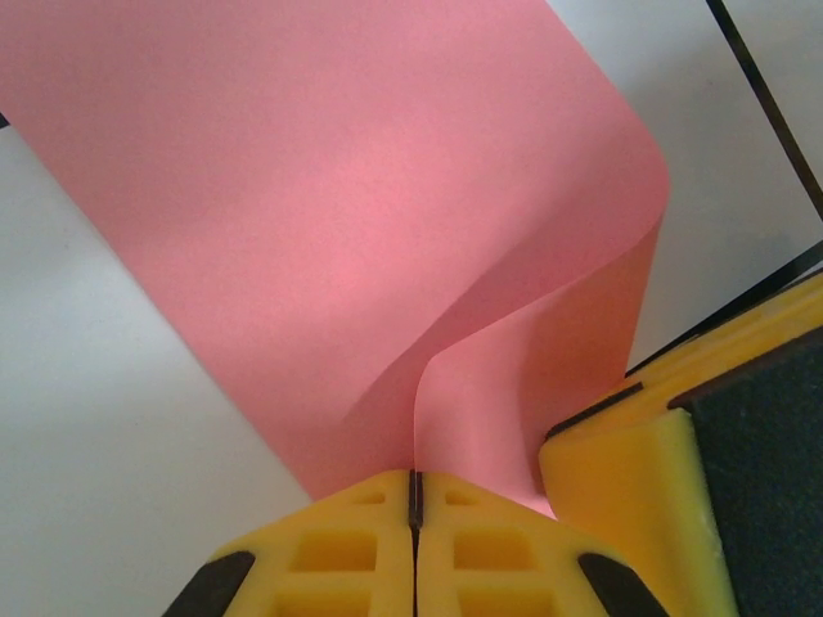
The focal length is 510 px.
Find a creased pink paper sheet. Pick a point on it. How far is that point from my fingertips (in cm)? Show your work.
Where the fingertips would meet: at (416, 496), depth: about 9.4 cm
Creased pink paper sheet: at (387, 206), depth: about 9.9 cm
Forward = object depth - fingertip depth = 9.9 - 9.4 = 0.5 cm
Right of the fingertips: about -0.6 cm
Down from the fingertips: about -5.5 cm
Straight-line distance = sqrt(forward^2 + right^2 + down^2) = sqrt(0.5^2 + (-0.6)^2 + (-5.5)^2) = 5.6 cm
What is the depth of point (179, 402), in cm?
9.0
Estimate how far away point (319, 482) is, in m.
0.09
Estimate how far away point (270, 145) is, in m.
0.10
